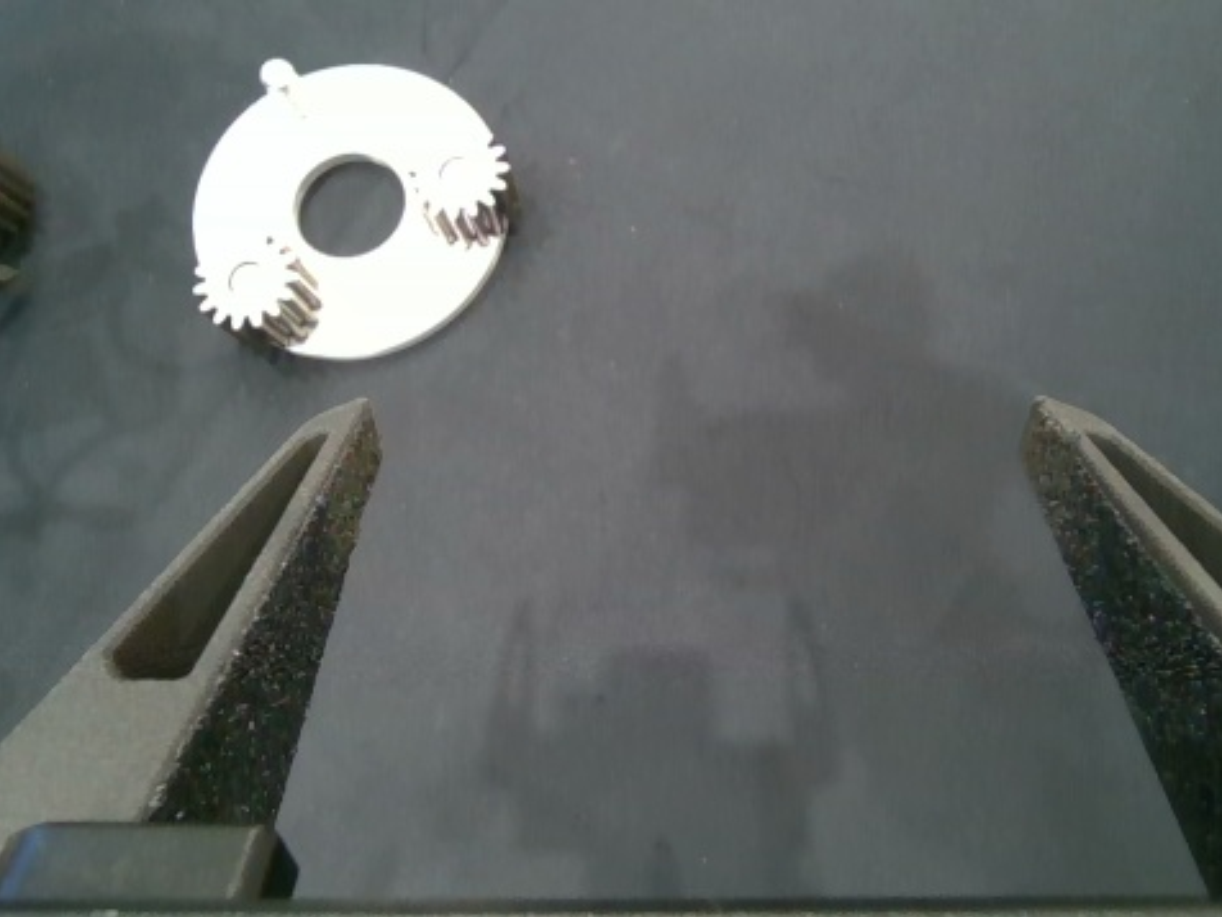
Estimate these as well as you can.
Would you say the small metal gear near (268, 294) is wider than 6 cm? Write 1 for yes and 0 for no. 0
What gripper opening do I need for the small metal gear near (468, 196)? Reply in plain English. 3.8 cm
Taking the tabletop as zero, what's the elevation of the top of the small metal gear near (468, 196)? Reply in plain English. It reaches 2.3 cm.
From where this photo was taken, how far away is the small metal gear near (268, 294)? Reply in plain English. Around 32.4 cm.
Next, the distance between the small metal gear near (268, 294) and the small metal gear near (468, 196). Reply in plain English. Straight line: 8.8 cm.
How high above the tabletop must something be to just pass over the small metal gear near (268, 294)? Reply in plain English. Its top is 3.6 cm up.
